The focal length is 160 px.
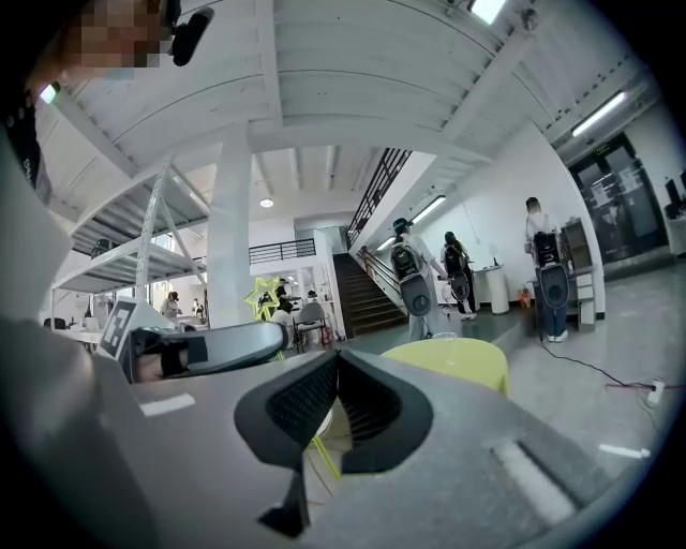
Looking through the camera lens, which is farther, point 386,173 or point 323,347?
point 386,173

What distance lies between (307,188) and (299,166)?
1.413m

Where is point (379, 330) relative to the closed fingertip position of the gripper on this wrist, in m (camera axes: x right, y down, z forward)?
(0.734, 1.054, 2.817)

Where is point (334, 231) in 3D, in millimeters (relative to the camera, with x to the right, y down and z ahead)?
(-350, -2184, 8376)

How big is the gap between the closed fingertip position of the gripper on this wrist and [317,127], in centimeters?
178.4

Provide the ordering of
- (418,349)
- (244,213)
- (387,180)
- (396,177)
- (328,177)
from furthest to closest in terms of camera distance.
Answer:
(328,177) → (387,180) → (396,177) → (244,213) → (418,349)

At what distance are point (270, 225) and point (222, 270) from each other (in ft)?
22.722

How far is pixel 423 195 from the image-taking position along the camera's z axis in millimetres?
2997

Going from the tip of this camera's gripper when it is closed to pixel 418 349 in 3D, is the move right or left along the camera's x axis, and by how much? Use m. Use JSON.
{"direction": "right", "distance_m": 0.442}

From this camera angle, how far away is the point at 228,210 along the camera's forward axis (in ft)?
2.962

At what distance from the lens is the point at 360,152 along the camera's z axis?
5.399 metres

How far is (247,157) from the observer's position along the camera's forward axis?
112.8 cm

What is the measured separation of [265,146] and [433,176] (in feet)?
8.433

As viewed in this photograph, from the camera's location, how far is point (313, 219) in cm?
760.7

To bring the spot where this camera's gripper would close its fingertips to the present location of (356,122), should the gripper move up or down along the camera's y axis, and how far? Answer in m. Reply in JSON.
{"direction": "up", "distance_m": 1.514}

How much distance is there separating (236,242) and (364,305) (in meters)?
3.053

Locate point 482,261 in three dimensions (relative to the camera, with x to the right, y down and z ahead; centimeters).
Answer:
(258.5, -20.8, 241.1)

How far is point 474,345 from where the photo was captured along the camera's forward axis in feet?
1.992

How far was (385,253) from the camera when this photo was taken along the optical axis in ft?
18.164

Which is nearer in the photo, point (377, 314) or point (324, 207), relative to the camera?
point (377, 314)

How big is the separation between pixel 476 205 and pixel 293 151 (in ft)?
19.291

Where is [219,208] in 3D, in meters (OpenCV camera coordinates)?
(-0.821, -0.429, 0.895)

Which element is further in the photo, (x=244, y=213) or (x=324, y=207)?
(x=324, y=207)

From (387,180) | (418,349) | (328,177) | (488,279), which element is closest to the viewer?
(418,349)

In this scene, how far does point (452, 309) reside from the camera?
3039 mm

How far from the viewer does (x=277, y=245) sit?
6.723 meters

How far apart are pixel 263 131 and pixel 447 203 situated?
3.516 m
